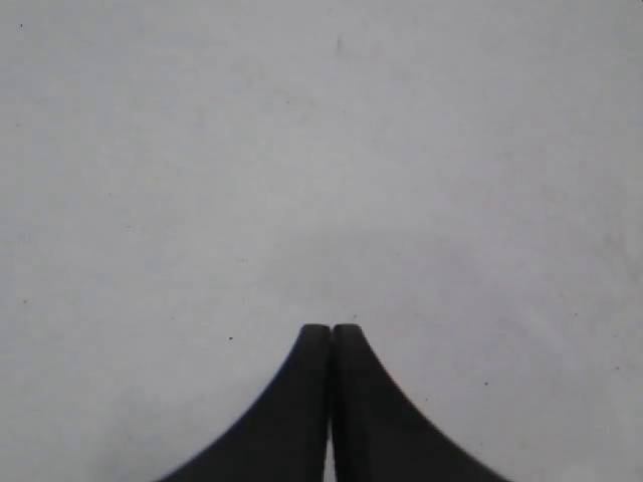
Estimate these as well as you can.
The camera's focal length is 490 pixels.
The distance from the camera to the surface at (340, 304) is 199 mm.
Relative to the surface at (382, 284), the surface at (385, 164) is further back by 40 mm.
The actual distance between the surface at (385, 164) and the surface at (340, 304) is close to 83 mm.
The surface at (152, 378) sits 169 mm from the camera.
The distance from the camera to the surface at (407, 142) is 261 mm.
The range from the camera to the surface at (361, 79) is 281 mm.
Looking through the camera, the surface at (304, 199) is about 225 mm away.
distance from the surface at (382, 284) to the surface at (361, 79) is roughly 129 mm
